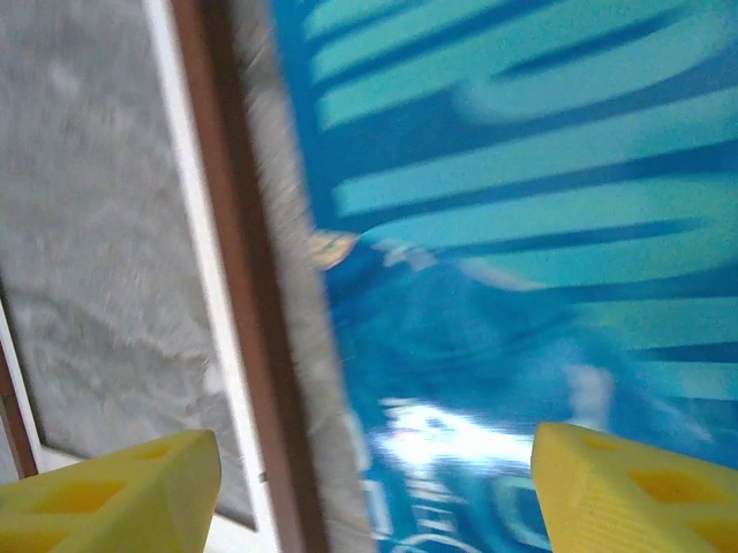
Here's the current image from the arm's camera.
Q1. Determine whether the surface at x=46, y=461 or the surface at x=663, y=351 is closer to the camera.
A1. the surface at x=663, y=351

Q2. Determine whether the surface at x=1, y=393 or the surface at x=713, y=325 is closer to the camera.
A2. the surface at x=713, y=325

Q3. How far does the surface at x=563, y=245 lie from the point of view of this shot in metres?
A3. approx. 0.115 metres

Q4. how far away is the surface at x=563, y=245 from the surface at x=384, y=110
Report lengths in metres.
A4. approx. 0.065 metres

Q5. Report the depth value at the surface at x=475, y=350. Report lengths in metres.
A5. approx. 0.135 metres

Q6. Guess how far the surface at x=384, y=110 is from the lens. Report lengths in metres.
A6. approx. 0.134 metres

